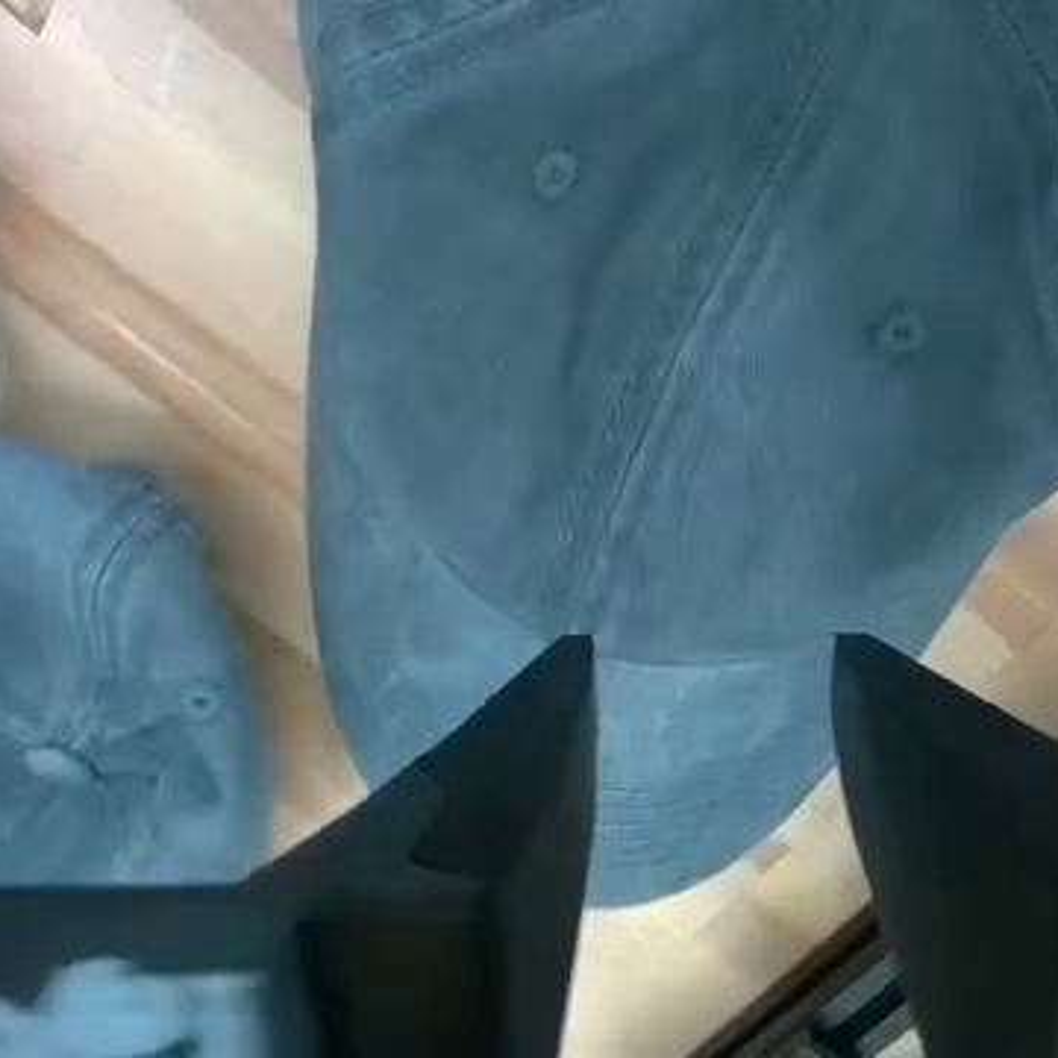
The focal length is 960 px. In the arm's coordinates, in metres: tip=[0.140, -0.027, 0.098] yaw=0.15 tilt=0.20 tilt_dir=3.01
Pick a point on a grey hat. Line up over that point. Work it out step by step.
Grey hat: pixel (783, 265)
Where the gripper would land: (769, 543)
Offset right in the image: about 0.001 m
Offset up in the image: about 0.044 m
Image right, in the arm's axes = (cos(yaw), sin(yaw)) = (cos(0.15), sin(0.15)) = (0.989, 0.149)
Image up, in the arm's axes = (-sin(yaw), cos(yaw)) = (-0.149, 0.989)
Move = offset right * image right + offset up * image up = 0.001 * (0.989, 0.149) + 0.044 * (-0.149, 0.989) = (-0.006, 0.044) m
Goal = tip + move = (0.140, -0.027) + (-0.006, 0.044) = (0.134, 0.017) m
Distance to move = sqrt((-0.006)^2 + 0.044^2) = 0.044 m
Lined up already (within 0.02 m)? 0.044 >= 0.02, so no
